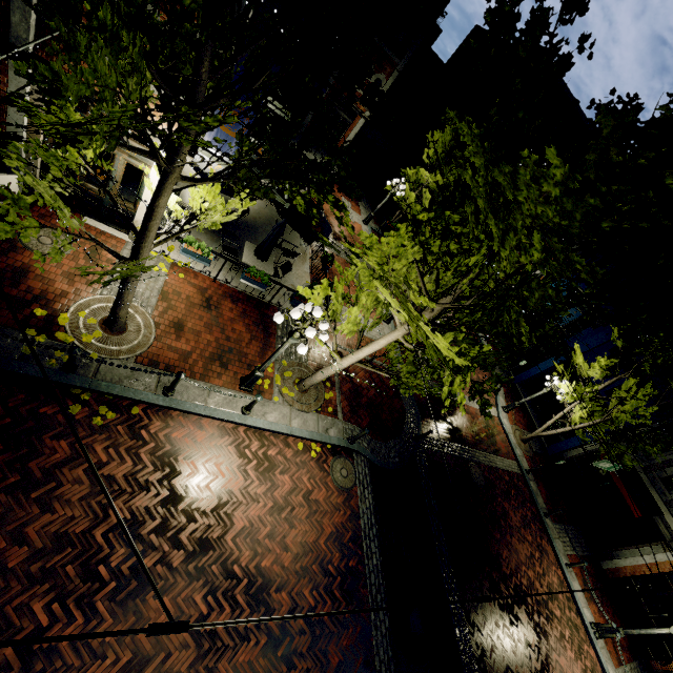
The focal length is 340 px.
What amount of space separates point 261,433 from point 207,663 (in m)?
4.53

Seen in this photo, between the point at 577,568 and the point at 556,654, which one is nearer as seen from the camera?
the point at 556,654

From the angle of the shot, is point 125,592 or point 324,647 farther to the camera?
point 324,647

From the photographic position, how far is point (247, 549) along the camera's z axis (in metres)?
7.46

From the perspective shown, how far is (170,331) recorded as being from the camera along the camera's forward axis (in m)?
9.12

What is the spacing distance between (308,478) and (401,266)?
653 cm

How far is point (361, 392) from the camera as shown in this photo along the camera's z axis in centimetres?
1262

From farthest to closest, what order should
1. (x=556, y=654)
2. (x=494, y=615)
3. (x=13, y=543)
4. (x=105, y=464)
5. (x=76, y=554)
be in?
(x=556, y=654) → (x=494, y=615) → (x=105, y=464) → (x=76, y=554) → (x=13, y=543)

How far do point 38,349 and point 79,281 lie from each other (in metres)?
2.14

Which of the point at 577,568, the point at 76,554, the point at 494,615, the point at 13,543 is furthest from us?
the point at 577,568

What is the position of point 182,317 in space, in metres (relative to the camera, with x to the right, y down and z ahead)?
(-4.40, -0.56, 9.61)

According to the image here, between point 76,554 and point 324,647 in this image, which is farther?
point 324,647

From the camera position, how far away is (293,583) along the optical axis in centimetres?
767

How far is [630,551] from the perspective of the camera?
647 inches

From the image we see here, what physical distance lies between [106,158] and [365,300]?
10.2 m

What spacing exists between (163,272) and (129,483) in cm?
591

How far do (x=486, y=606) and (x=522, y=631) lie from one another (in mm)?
1794

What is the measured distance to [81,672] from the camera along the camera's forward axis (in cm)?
512

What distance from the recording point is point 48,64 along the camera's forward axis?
22.0ft

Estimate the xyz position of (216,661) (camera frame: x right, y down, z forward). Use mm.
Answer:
(-2192, 5924, 6125)

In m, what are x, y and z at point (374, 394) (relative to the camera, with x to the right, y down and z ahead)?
(1.49, 2.27, 13.07)

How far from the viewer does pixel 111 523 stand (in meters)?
6.29

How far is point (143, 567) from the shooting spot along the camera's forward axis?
2305 millimetres
